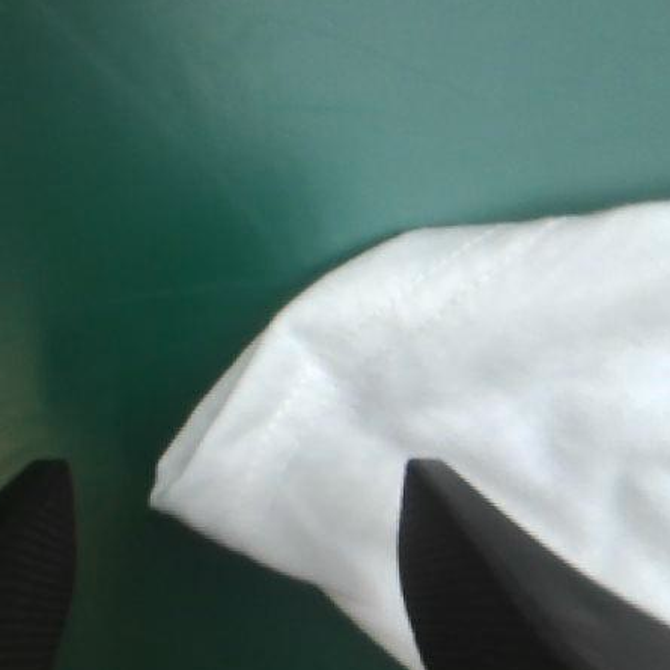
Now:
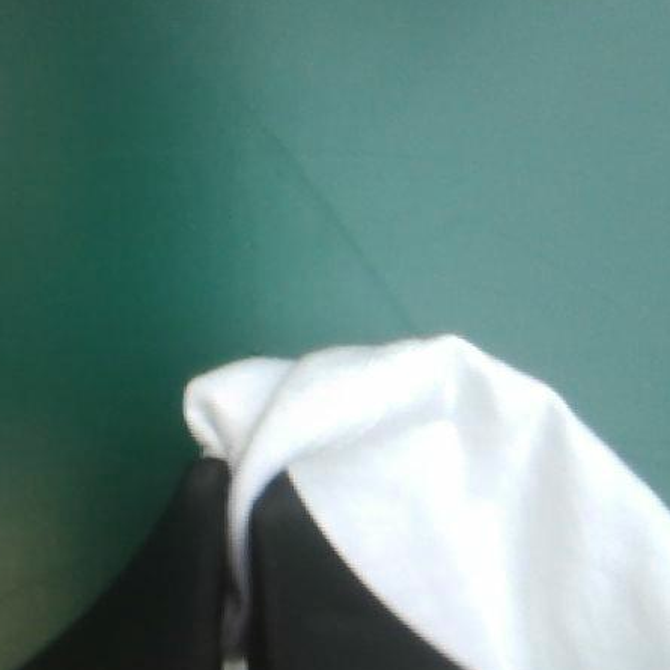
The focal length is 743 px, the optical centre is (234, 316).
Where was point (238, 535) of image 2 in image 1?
moved
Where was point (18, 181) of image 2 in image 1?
out of view
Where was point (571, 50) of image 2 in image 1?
out of view
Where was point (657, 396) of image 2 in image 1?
[540, 209]
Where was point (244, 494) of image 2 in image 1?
moved
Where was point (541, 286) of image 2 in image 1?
[385, 102]
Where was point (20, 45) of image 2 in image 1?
out of view
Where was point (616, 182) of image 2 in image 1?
out of view
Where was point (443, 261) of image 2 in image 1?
[260, 96]
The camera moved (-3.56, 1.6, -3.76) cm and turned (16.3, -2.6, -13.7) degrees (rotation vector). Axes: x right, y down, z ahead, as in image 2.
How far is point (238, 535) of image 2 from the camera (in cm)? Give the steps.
Match in image 1: it moved, so can't triangulate
Depth by eye ≈ 10.3 cm
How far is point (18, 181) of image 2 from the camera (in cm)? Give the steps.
Match in image 1: out of view, so can't triangulate
Depth by eye ≈ 19.9 cm
